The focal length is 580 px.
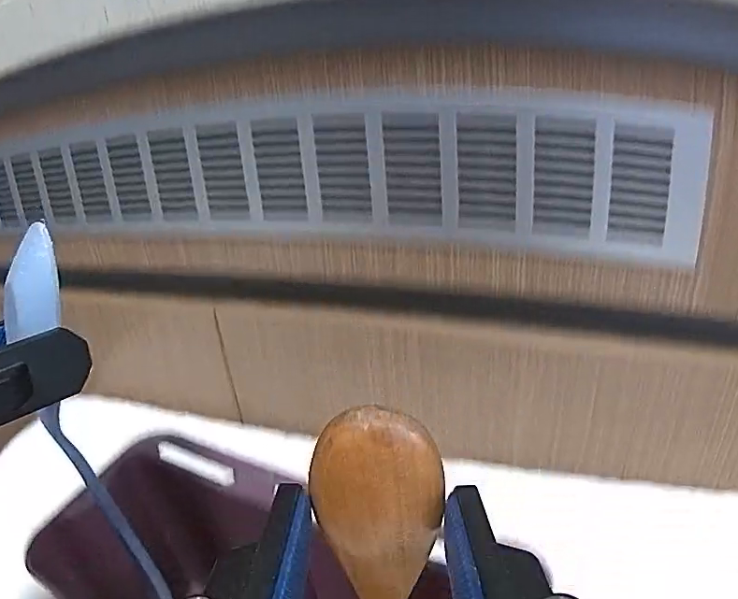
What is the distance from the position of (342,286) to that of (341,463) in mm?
225

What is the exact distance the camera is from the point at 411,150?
28.2 cm

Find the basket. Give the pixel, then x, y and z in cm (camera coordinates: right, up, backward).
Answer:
(157,531), at (-10.1, -10.8, -24.4)

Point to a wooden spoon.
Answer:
(375, 465)

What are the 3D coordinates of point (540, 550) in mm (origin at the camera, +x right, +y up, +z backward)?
(96, -138, -288)

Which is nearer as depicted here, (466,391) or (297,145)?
(297,145)

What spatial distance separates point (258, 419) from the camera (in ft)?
1.353

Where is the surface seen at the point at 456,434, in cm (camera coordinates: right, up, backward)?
(5.6, -8.6, -35.8)

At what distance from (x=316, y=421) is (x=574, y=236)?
217 mm

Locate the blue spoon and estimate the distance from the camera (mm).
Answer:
(31,288), 143 mm

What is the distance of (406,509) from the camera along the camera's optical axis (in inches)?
4.77

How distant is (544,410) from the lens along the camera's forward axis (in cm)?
32.6

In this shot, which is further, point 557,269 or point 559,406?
point 559,406

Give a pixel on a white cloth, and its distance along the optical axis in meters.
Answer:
[643, 559], 0.271 meters

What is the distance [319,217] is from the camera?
0.317 metres

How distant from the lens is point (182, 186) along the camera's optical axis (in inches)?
13.27

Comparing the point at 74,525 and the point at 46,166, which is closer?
the point at 74,525

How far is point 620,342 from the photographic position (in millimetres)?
297

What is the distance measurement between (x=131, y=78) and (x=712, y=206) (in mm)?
329

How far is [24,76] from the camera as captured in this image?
1.109 feet

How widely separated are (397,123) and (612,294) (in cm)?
14.0
